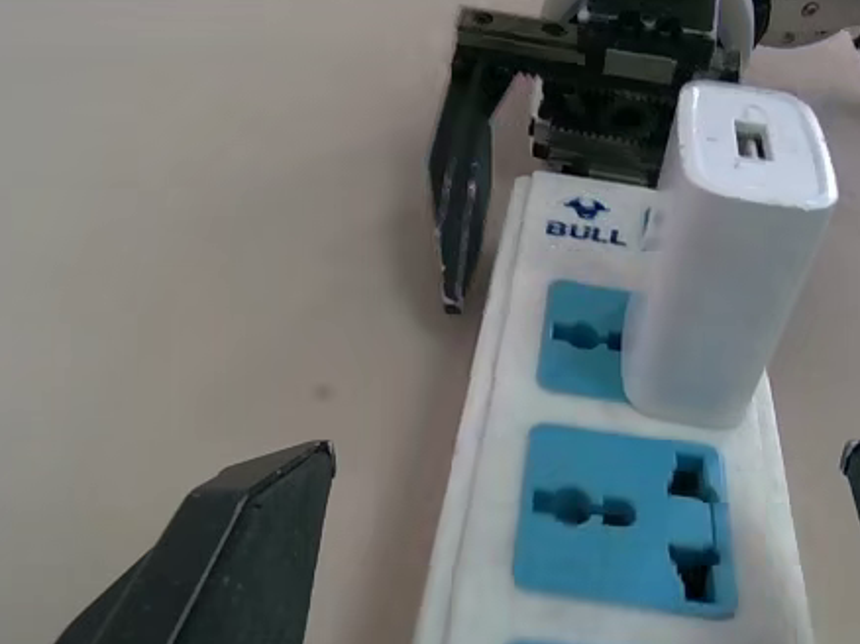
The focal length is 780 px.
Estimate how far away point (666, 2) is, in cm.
20.1
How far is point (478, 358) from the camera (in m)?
0.15
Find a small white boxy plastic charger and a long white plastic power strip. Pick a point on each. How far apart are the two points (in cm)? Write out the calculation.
Small white boxy plastic charger: at (747, 187), depth ~ 11.3 cm
Long white plastic power strip: at (478, 613), depth ~ 11.4 cm
Gap in the image plane ~ 7.4 cm
Depth gap = 11.4 - 11.3 = 0.1 cm
Total distance = sqrt(gap in the image plane**2 + depth gap**2) = sqrt(7.4**2 + 0.1**2) = 7.4 cm
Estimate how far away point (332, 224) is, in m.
0.23
